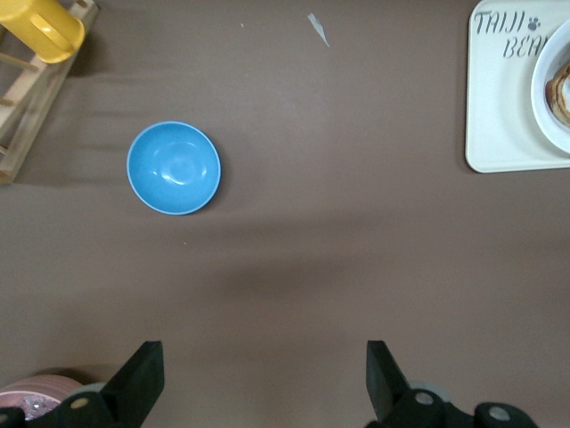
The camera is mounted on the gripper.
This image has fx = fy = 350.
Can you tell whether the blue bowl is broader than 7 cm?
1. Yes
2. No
1.
